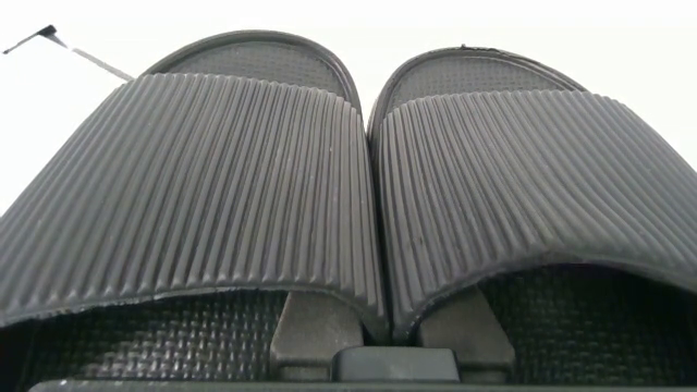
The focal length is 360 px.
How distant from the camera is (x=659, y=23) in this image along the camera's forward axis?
302 millimetres

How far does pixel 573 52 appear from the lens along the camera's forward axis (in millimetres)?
320

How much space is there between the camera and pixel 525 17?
35.1 cm

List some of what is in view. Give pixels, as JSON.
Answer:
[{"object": "black slippers", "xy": [252, 185]}]

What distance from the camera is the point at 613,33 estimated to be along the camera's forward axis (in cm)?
32.1

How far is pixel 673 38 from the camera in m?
0.30

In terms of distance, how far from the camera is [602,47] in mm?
320
